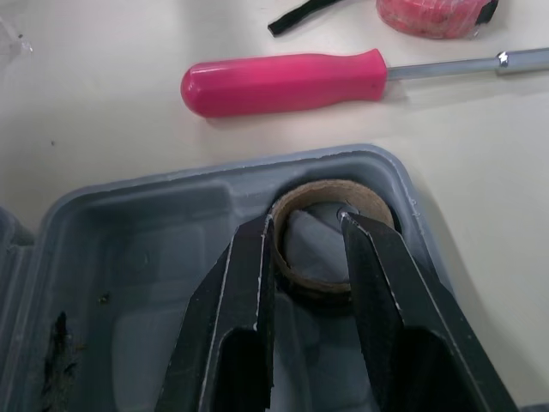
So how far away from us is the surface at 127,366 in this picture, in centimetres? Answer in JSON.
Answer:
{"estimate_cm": 9.3}
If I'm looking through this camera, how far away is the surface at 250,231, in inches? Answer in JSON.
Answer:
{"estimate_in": 3.5}
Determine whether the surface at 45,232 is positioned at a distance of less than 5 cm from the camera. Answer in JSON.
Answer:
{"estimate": false}
